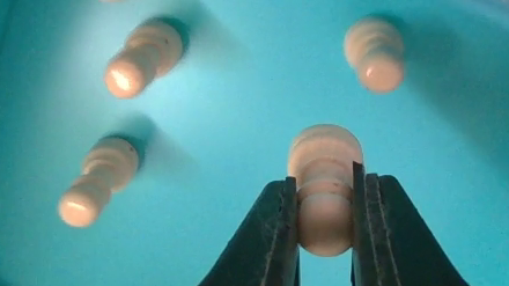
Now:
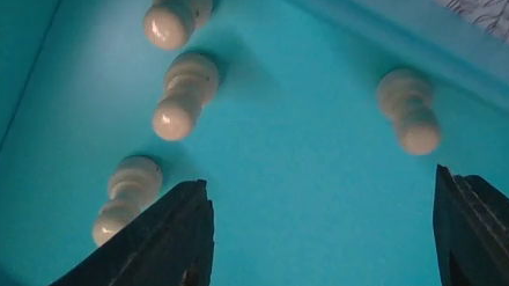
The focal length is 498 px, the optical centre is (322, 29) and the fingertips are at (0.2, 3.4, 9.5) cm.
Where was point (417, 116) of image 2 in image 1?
[379, 50]
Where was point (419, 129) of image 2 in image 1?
[380, 61]
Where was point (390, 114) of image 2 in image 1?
[355, 58]
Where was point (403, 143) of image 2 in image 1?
[366, 78]
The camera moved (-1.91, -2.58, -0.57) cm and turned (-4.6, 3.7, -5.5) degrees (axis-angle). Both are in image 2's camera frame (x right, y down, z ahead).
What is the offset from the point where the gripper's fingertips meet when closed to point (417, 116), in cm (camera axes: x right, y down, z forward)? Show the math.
Match in image 1: (379, 50)
Lens distortion: small
With the camera's turn undone = (379, 50) rotated by (4.6, -3.7, 5.5) degrees = (346, 14)
Disparity in y = 14 − 116 = -102 px
Pixels from centre = 14 − 29 = -15 px
Depth = (focal length × move down − pixels from centre × move ahead) / disparity = (498 × (-2.58) − (-15) × (-0.57)) / (-102) = (-1284.84 − 8.55) / (-102) = -1293.39 / (-102) = 12.7 cm
Right of the camera = (x − centre x) × depth / focal length = (417 − 322) × 12.7 / 498 = 2.4 cm
Down from the camera = (y − centre y) × depth / focal length = (116 − 29) × 12.7 / 498 = 2.2 cm
Offset = (right, down, depth) − fingertips = (2.4, 2.2, 12.7) − (0.2, 3.4, 9.5) = (2.2, -1.2, 3.2) cm
Is that point where the fingertips would close? no
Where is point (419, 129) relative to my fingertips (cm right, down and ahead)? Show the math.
Match in image 1: (380, 61)
Lens distortion: small
With the camera's turn undone = (380, 61) rotated by (4.6, -3.7, 5.5) degrees = (346, 25)
Disparity in y = 25 − 129 = -104 px
Pixels from centre = 25 − 29 = -4 px
Depth = (focal length × move down − pixels from centre × move ahead) / disparity = (498 × (-2.58) − (-4) × (-0.57)) / (-104) = (-1284.84 − 2.28) / (-104) = -1287.12 / (-104) = 12.4 cm
Right of the camera = (x − centre x) × depth / focal length = (419 − 322) × 12.4 / 498 = 2.4 cm
Down from the camera = (y − centre y) × depth / focal length = (129 − 29) × 12.4 / 498 = 2.5 cm
Offset = (right, down, depth) − fingertips = (2.4, 2.5, 12.4) − (0.2, 3.4, 9.5) = (2.2, -0.9, 2.9) cm
Is that point where the fingertips would close? no
